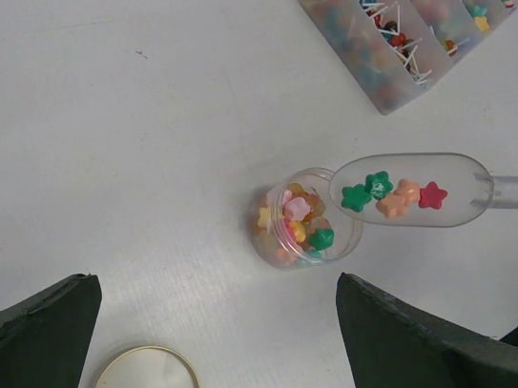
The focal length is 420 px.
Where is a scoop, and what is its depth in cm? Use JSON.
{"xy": [479, 191], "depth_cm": 30.3}
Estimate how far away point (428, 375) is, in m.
0.083
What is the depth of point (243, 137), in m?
0.403
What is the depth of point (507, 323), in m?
0.484
